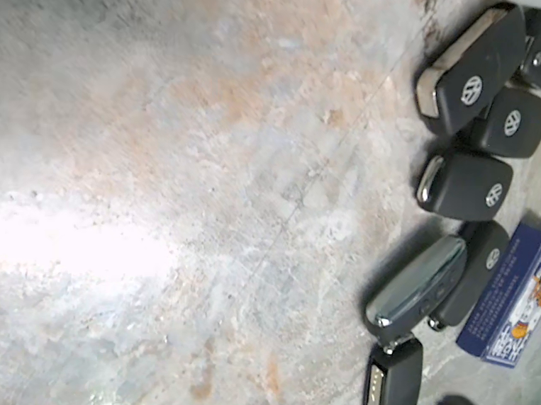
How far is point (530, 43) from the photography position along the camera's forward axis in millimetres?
246

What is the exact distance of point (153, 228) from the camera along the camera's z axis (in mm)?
163

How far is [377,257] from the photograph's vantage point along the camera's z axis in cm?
26.0

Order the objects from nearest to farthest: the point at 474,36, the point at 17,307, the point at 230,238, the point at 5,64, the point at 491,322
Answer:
the point at 5,64 < the point at 17,307 < the point at 230,238 < the point at 474,36 < the point at 491,322

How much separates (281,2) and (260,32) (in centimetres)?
1.2

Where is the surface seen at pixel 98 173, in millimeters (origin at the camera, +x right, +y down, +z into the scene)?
(-54, -8, 142)

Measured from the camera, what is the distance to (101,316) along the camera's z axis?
16.4 cm

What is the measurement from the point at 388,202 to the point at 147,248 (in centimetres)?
13.0

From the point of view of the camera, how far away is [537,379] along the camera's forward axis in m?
0.506

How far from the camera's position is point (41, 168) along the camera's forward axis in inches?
5.14

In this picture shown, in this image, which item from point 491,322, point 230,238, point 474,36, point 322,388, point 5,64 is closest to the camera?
point 5,64

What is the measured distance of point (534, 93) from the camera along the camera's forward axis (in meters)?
0.292

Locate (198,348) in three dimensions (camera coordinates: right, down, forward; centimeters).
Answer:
(-3.1, 5.5, 20.1)

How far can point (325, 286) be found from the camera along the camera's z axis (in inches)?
9.45

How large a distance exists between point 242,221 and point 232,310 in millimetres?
39

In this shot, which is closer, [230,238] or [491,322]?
[230,238]

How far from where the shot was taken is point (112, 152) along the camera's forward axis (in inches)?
5.60

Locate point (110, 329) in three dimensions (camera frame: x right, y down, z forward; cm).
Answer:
(-5.8, 4.2, 16.9)

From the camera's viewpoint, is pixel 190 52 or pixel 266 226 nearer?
pixel 190 52

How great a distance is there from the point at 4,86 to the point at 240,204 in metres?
0.095

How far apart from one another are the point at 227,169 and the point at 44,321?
0.078 metres

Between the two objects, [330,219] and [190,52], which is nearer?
[190,52]

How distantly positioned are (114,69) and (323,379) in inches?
7.83
